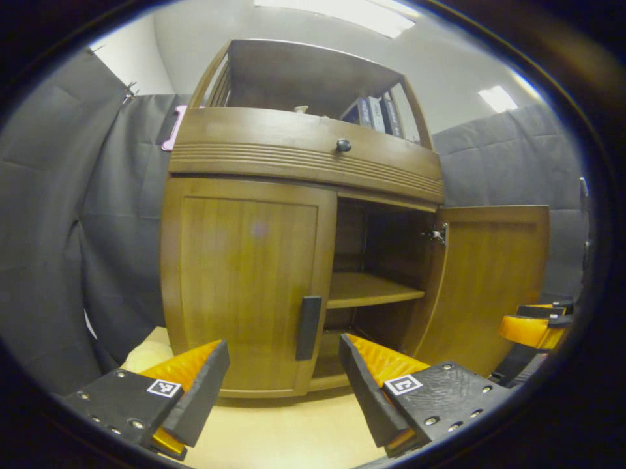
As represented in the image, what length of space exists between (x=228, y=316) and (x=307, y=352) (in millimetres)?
158

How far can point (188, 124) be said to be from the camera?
274 mm

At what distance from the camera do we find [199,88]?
29.8 centimetres

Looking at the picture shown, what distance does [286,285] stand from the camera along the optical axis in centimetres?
33.2

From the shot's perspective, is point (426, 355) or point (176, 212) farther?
point (426, 355)

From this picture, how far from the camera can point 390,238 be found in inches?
26.30

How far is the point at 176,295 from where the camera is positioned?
0.27 meters

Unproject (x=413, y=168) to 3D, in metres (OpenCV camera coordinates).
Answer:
(0.240, -0.173, 0.426)

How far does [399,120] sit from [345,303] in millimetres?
639

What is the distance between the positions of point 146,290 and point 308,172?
91.2cm

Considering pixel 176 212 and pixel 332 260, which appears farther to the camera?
pixel 332 260

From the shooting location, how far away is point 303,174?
1.113 feet

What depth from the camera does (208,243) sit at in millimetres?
289

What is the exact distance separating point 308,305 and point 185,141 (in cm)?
37.7

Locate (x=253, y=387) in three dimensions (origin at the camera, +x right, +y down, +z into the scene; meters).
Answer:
(-0.111, 0.381, 0.320)

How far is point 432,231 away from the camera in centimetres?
47.3

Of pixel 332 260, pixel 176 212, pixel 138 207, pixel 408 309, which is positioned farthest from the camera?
pixel 138 207

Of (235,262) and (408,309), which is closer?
(235,262)

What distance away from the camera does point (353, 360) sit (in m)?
0.11

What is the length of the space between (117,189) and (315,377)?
114.4cm

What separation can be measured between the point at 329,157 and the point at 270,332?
1.223 ft

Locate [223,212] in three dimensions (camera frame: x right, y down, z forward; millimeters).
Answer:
(-135, -39, 296)

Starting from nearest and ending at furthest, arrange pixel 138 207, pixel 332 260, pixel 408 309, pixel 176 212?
pixel 176 212 → pixel 332 260 → pixel 408 309 → pixel 138 207
